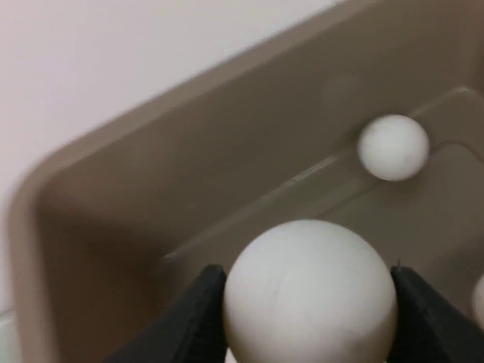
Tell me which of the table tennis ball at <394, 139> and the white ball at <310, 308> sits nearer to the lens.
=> The white ball
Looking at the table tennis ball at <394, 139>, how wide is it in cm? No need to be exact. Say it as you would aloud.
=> Four centimetres
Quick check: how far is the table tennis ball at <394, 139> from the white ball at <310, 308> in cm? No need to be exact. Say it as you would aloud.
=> Nineteen centimetres
